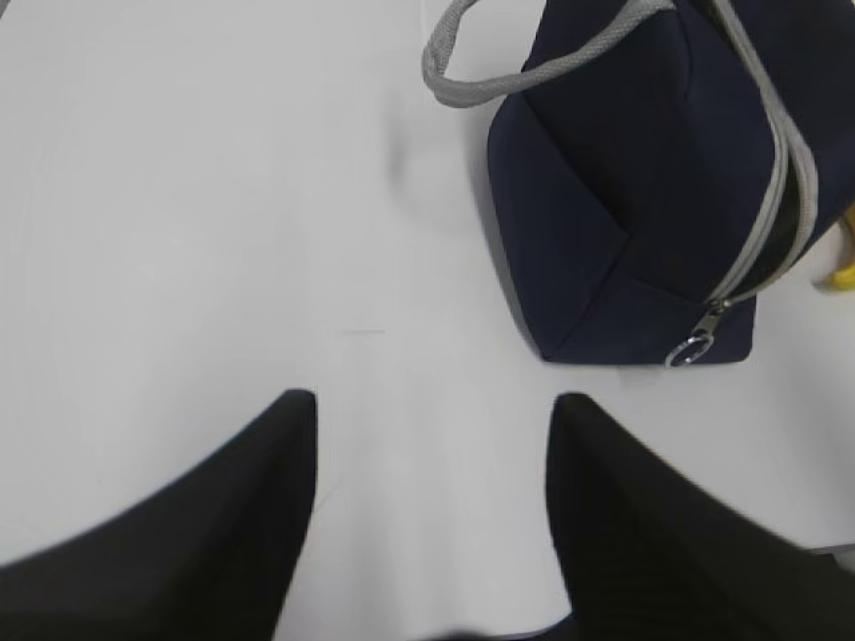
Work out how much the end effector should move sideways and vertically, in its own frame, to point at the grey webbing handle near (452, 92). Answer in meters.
0.010 m to the right / 0.048 m up

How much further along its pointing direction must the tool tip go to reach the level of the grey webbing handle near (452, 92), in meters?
0.285 m

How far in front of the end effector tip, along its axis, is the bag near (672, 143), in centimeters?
21.3 cm

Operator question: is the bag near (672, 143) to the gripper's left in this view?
no

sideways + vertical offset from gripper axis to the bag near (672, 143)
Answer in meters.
0.110 m to the right / 0.030 m up

